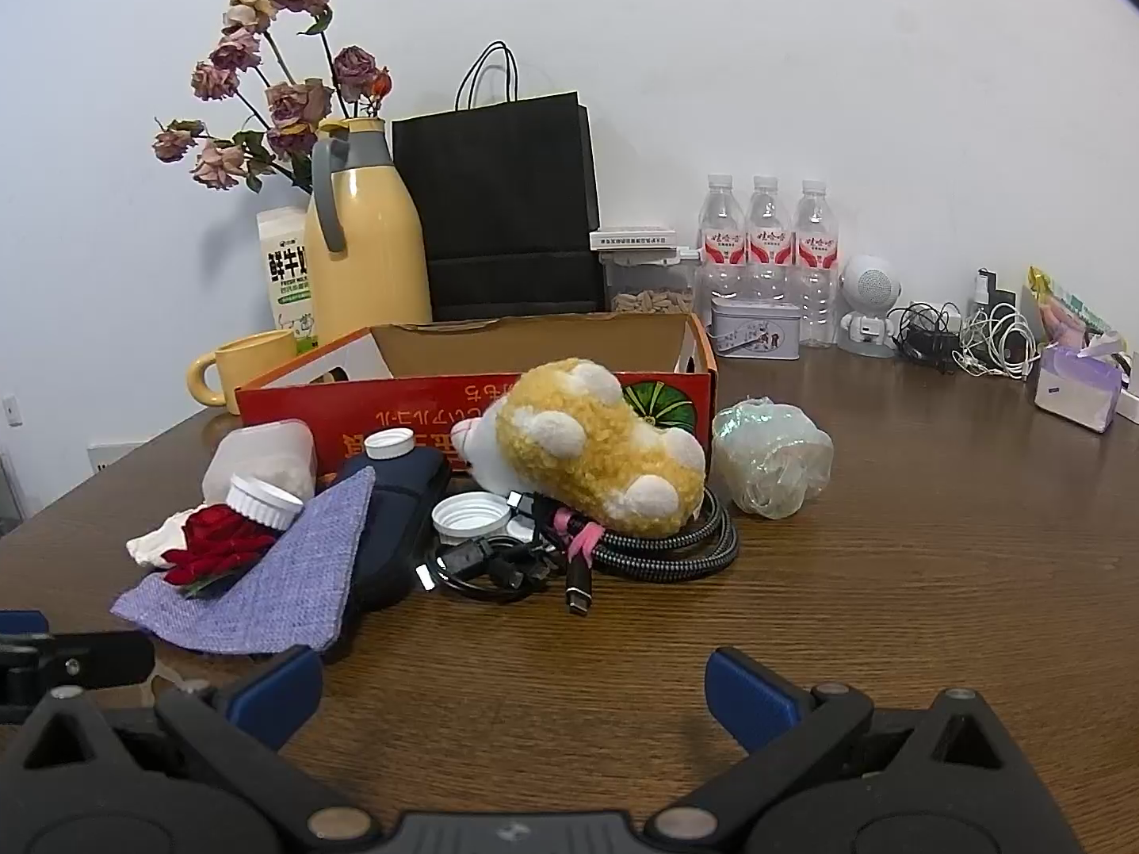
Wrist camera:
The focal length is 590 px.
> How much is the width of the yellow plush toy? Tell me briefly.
Width-wise, the yellow plush toy comes in at 5.2 centimeters.
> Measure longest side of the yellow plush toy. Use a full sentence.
A ruler laid along the yellow plush toy would read about 9.8 centimeters.
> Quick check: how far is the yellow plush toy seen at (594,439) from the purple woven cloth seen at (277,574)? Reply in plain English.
Straight-line distance, the yellow plush toy to the purple woven cloth: 15.1 centimeters.
